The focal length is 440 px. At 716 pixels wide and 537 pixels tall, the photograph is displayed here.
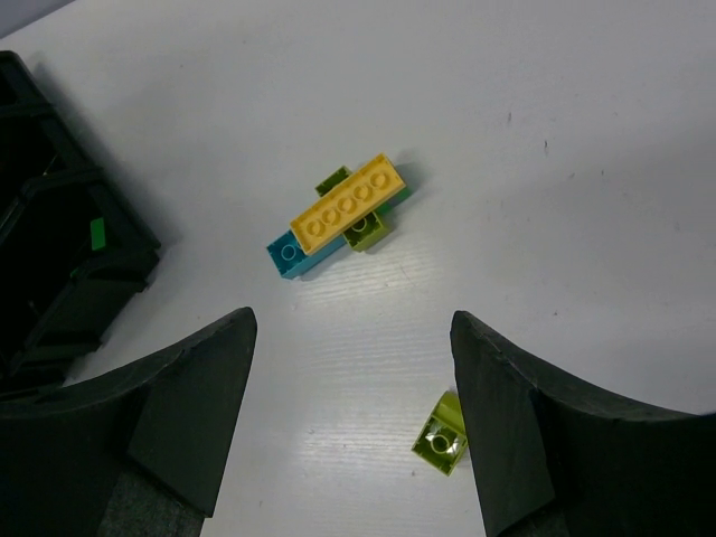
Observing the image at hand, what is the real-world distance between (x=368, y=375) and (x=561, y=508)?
0.297m

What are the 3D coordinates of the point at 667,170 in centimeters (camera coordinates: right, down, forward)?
(20.3, -6.5, 29.4)

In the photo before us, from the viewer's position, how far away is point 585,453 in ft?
0.187

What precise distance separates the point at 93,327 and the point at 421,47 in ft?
1.380

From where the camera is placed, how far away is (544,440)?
70mm

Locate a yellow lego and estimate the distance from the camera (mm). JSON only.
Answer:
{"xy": [345, 201], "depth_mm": 349}

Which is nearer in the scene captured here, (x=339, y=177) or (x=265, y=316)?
(x=339, y=177)

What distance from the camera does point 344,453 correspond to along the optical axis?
361 mm

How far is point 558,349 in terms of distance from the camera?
309mm

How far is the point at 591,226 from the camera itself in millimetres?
308

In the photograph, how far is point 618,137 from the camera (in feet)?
1.008

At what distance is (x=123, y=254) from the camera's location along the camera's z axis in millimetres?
401

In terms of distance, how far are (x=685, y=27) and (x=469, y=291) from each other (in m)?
0.234

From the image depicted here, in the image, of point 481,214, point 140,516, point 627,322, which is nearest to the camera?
point 140,516

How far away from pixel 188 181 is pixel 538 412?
0.446 meters

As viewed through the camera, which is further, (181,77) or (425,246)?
(181,77)

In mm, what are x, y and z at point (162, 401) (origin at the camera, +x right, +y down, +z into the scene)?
(-40, 26, 84)

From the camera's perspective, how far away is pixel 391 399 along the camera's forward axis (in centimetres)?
35.1
